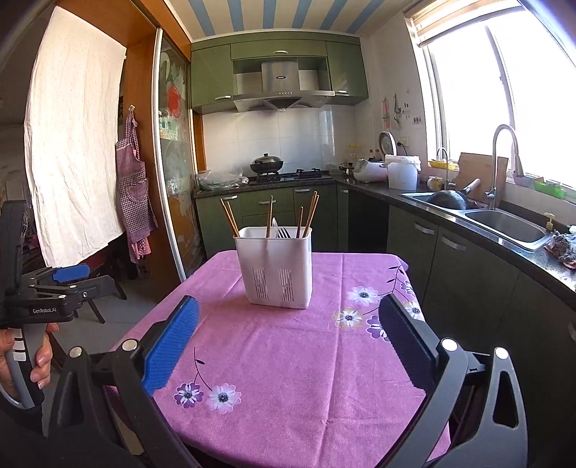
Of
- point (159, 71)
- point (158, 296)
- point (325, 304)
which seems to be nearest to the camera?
point (325, 304)

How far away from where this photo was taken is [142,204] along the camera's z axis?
1.22 metres

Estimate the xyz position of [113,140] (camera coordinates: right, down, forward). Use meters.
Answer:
(-1.146, -0.643, 1.033)

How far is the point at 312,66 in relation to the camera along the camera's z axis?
1877mm

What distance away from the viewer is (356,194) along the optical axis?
59.79 inches

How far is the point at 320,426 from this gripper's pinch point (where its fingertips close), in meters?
0.21

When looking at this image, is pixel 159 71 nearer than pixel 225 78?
Yes

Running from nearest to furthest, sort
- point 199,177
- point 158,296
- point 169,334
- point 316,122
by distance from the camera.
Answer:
point 169,334 < point 158,296 < point 199,177 < point 316,122

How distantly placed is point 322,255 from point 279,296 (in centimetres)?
27.2

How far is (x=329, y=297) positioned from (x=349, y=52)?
7.836 ft

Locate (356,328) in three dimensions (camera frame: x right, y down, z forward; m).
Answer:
(0.127, 0.165, 0.365)

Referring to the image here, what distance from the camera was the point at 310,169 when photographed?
2383 mm

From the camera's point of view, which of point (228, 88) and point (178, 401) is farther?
point (228, 88)

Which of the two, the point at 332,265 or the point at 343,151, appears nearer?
the point at 332,265

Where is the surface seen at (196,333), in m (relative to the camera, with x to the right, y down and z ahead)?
(-0.176, 0.187, 0.380)

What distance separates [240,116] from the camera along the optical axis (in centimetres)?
211.8

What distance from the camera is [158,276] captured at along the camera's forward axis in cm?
148.0

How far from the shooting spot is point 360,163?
5.144 feet

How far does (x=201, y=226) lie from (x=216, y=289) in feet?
5.03

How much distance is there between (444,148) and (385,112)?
0.72m

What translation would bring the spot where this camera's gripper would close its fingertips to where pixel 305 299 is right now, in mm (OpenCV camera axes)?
(38, 86, 297)

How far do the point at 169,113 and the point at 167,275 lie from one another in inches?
48.36

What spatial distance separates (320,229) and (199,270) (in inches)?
61.03

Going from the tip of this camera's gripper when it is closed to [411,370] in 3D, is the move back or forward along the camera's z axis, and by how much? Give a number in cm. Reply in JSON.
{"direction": "back", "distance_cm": 5.9}

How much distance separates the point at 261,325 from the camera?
400 mm

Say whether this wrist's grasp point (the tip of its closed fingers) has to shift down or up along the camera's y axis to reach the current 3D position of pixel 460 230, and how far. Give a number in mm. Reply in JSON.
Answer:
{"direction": "up", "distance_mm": 59}

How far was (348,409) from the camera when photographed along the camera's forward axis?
0.711ft
